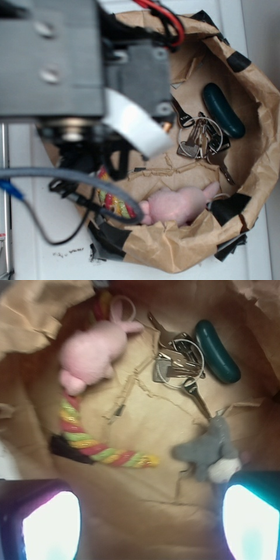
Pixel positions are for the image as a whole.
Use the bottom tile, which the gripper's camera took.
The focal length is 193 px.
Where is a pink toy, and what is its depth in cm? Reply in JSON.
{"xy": [91, 352], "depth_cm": 15.7}
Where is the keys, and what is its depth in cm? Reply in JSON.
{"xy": [177, 361], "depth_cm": 20.8}
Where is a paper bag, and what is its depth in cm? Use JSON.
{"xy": [24, 315], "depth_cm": 10.8}
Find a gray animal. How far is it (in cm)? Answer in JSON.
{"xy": [210, 450], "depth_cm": 18.6}
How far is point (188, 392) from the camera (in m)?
0.21
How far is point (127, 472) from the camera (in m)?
0.21
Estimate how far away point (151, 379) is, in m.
0.21
